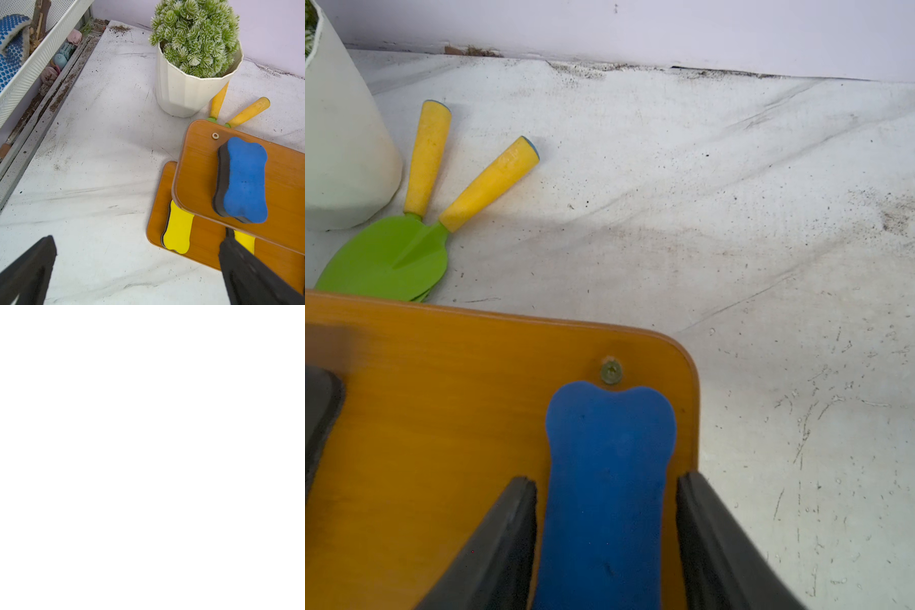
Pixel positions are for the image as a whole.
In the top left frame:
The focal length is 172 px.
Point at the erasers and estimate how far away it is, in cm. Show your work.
Position in the image: (242, 179)
Edges: (240, 138), (240, 221)
Size in the image = 221 - 138 = 83 px
Actual size ≈ 7.1 cm
Distance from the camera = focal length × actual size / size in the image = 172 × 7.1 / 83 = 14.7 cm
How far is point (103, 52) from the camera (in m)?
0.418
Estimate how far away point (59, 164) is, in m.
0.311
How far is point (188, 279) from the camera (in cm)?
26.0
